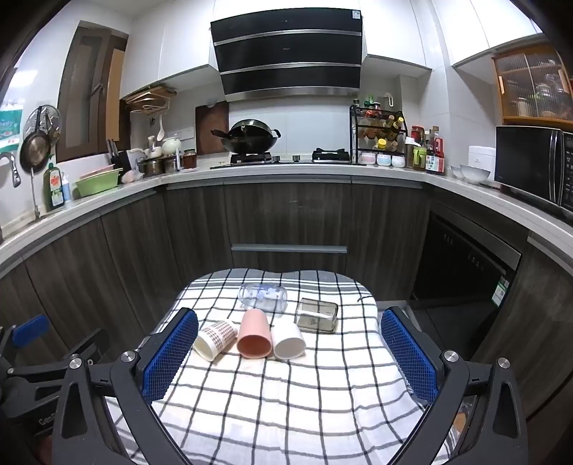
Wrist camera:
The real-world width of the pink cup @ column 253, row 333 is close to seven centimetres.
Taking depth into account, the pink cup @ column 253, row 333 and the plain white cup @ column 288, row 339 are seven centimetres apart.
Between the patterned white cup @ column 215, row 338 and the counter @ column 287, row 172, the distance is seventy-four centimetres.
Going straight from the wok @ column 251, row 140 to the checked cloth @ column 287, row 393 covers one hundred twelve centimetres.
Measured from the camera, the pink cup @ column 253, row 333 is forty-one centimetres away.
